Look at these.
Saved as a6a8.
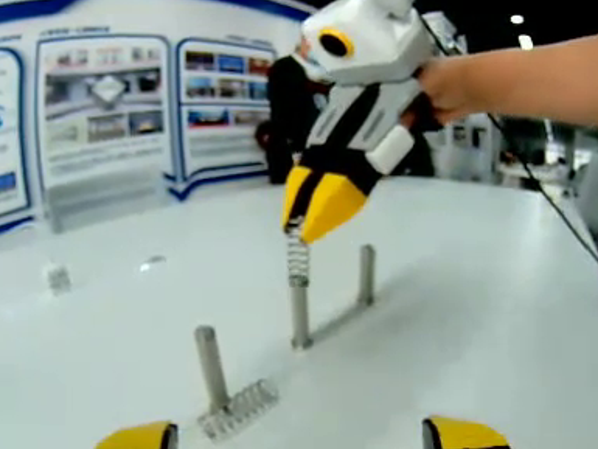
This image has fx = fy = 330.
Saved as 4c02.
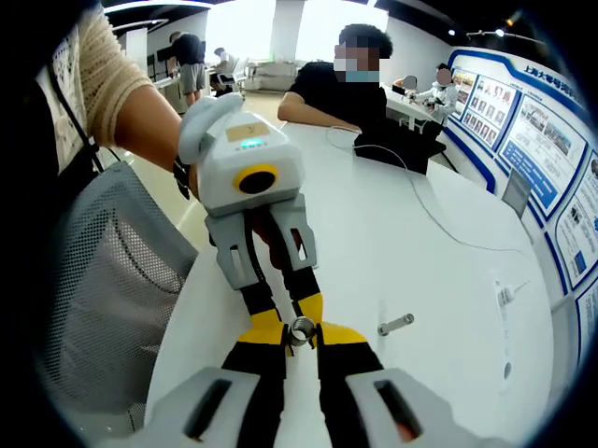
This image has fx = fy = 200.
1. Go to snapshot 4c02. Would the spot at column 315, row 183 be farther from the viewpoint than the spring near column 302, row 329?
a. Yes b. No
a
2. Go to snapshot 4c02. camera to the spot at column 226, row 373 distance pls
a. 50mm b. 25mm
a
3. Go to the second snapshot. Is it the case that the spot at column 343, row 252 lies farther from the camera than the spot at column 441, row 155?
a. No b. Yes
a
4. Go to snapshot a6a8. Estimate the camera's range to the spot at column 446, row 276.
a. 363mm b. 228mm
a
